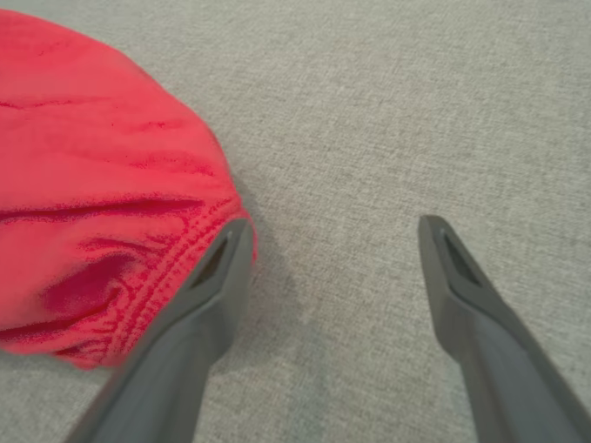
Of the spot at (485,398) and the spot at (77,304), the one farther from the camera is the spot at (77,304).
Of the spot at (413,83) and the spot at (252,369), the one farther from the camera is the spot at (413,83).
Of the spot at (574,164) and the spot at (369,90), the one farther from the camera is the spot at (369,90).
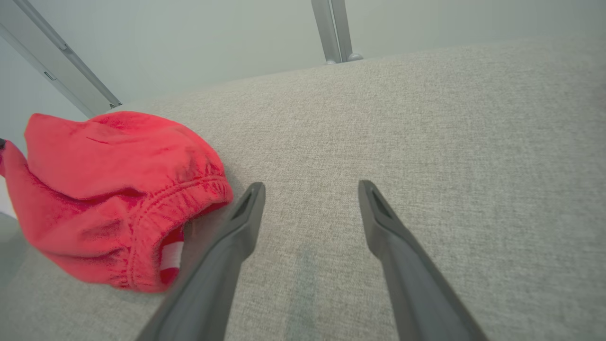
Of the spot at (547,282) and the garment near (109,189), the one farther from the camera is the garment near (109,189).
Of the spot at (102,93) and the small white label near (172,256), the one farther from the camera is the spot at (102,93).
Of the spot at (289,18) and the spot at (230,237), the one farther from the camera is the spot at (289,18).
